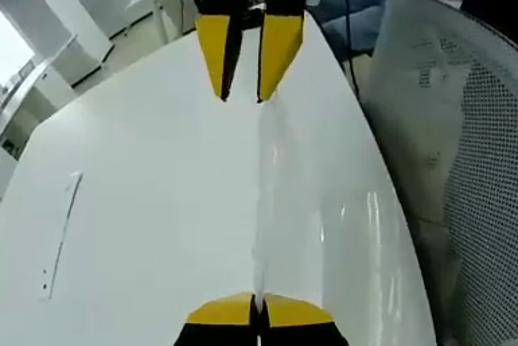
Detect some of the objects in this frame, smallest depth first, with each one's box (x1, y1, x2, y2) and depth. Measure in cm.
white cabinet: [35, 69, 77, 112]; 262.8 cm
white cabinet: [52, 36, 109, 86]; 363.6 cm

